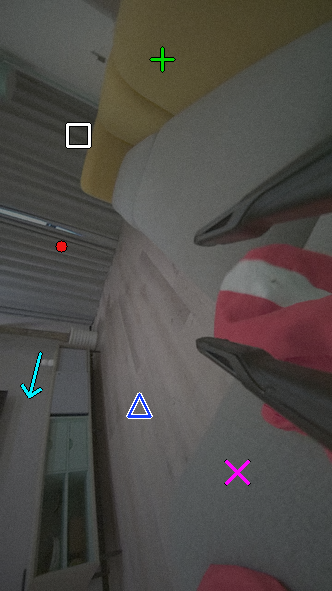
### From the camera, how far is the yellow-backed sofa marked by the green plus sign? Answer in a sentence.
The depth at the yellow-backed sofa marked by the green plus sign is 0.75 m.

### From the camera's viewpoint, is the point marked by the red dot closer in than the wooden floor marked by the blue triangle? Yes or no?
no

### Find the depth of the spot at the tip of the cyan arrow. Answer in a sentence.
The depth of the spot at the tip of the cyan arrow is 2.28 m.

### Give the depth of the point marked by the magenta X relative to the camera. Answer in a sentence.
The depth at the point marked by the magenta X is 0.30 m.

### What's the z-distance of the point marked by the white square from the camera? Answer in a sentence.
The camera sees the point marked by the white square at a depth of 2.65 m.

